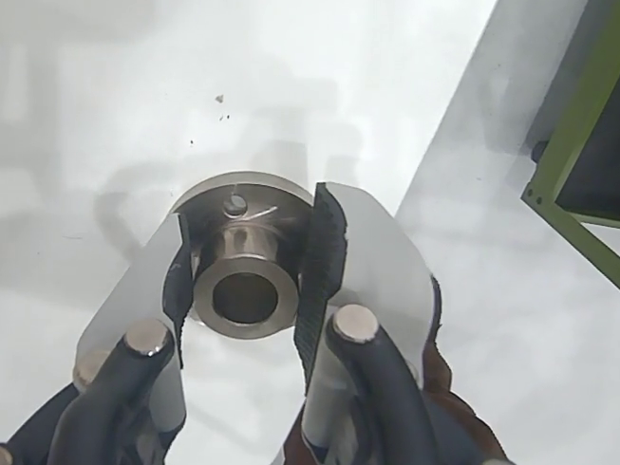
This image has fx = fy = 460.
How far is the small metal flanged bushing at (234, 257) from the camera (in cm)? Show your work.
Physical size ≈ 4.6 cm
Opposite edges: (224, 335), (247, 173)
Size in the image = √((247 − 224)² + (335 − 173)²) = 164 px
Depth = focal length × physical size ÷ size in the image = 460 × 4.6 ÷ 164 = 12.9 cm
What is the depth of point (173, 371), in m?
0.087
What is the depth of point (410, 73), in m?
0.114
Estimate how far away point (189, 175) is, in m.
0.130
